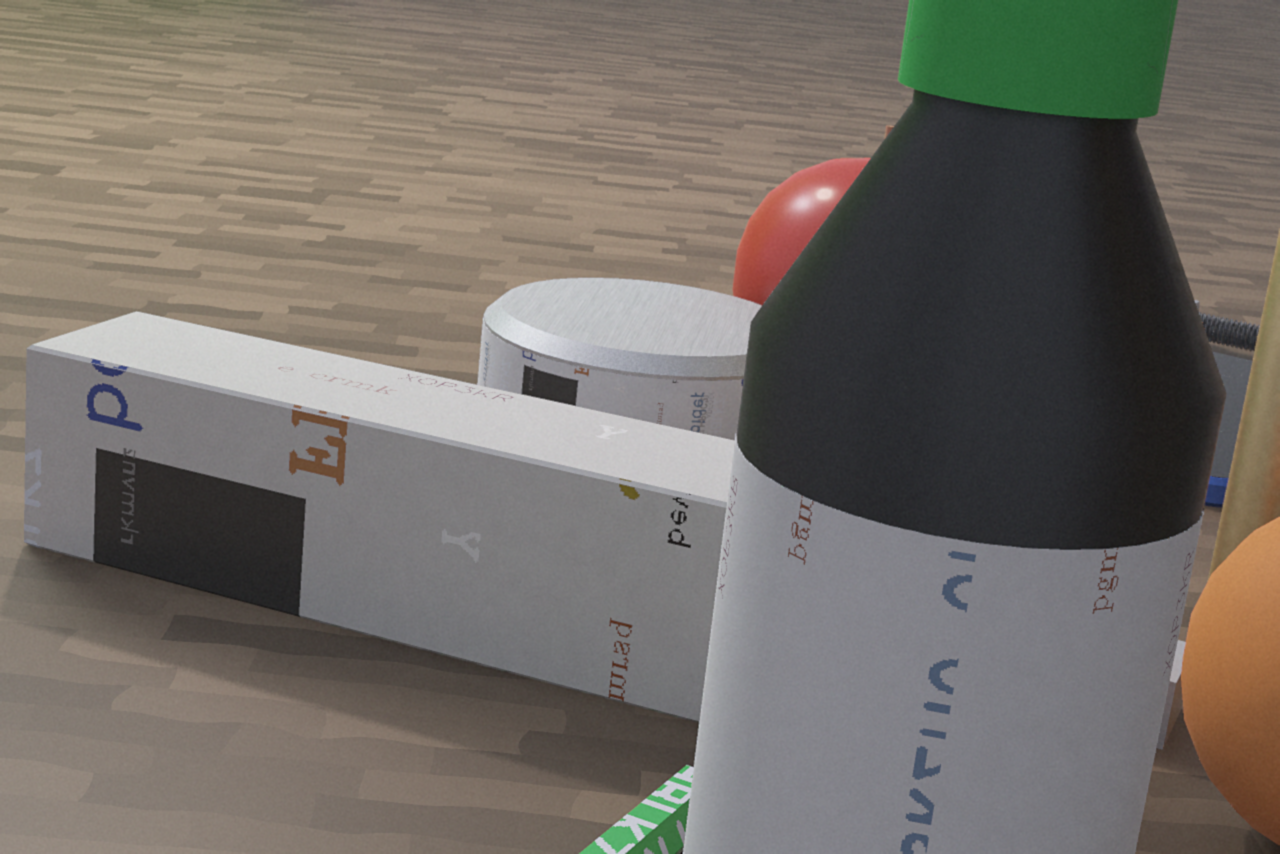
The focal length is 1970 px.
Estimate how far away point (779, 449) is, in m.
0.23
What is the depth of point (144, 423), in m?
0.39
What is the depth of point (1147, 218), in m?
0.22
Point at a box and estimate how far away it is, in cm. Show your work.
Pixel: (384, 502)
Edge pixels: (343, 627), (399, 368)
Apparent size = sqrt((399 - 343)^2 + (627 - 368)^2) = 265 px
Physical size: about 5.5 cm
Distance from the camera = focal length * physical size / apparent size = 1970 * 5.5 / 265 = 40.9 cm
